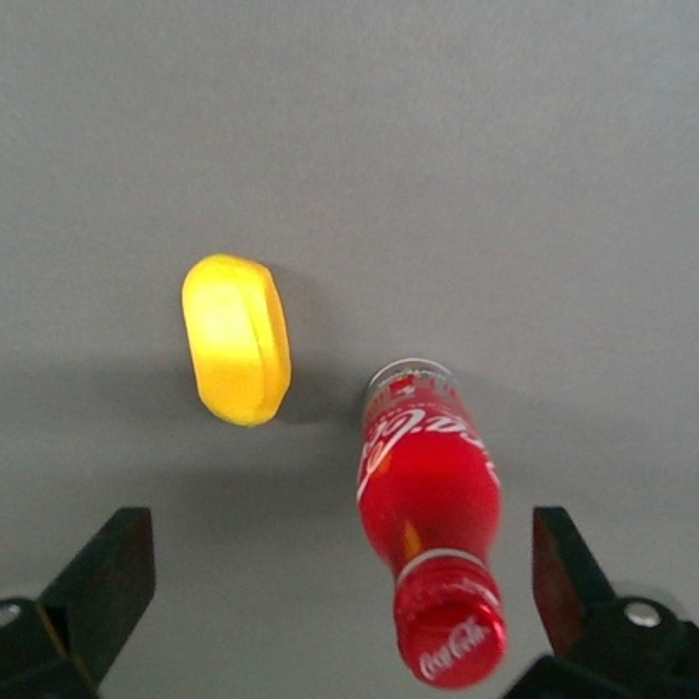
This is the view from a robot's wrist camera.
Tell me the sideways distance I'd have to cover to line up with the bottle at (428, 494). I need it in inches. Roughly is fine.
right 1
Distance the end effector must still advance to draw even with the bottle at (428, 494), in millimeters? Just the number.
31
